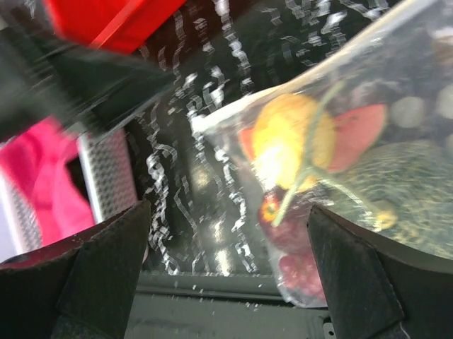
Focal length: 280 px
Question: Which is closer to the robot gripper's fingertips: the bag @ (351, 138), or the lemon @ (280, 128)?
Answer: the lemon

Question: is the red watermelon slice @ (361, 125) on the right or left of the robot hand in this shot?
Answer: right

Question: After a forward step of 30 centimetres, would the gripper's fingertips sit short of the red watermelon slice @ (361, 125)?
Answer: no

